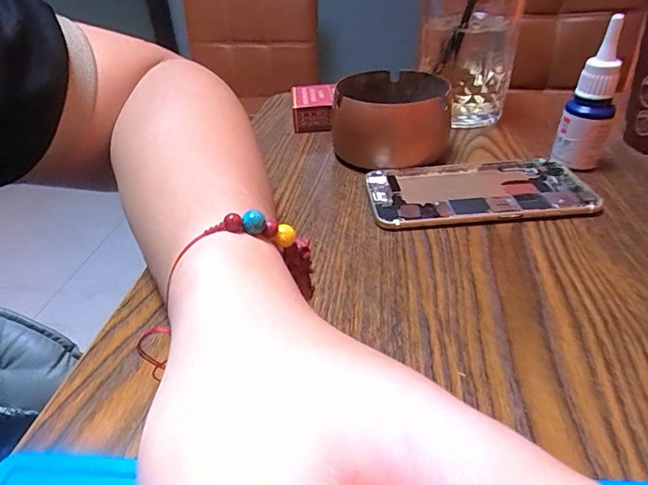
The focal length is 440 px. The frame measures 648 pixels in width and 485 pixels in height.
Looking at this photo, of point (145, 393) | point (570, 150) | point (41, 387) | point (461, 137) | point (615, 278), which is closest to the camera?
point (145, 393)

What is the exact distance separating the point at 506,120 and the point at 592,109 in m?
0.10

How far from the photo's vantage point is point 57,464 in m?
0.15

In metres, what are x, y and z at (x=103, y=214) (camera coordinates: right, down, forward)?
(-0.759, -0.096, 1.529)

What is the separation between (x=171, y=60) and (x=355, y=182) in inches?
5.72

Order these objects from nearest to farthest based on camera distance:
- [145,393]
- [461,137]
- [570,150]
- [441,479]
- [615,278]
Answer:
[441,479] → [145,393] → [615,278] → [570,150] → [461,137]

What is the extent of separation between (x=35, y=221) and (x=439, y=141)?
5.217ft

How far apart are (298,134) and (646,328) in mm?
283

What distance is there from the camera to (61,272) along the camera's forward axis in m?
1.49

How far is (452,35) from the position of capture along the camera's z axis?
1.142 ft

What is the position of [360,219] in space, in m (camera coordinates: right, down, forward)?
(0.022, -0.014, 0.271)

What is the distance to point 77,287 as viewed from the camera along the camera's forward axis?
56.39 inches

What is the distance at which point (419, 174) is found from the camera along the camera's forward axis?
12.20 inches

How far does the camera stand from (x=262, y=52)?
1.37 m

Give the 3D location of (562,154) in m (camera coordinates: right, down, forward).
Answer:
(0.165, -0.061, 0.308)

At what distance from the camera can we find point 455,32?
34.1 centimetres

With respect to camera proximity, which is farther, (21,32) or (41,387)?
(41,387)

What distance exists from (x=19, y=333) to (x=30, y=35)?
1.227 feet

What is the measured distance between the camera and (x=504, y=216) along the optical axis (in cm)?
26.2

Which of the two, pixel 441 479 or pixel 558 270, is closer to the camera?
pixel 441 479

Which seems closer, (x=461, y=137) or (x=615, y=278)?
(x=615, y=278)

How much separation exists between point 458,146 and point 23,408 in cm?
50.2

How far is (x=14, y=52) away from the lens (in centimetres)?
22.0
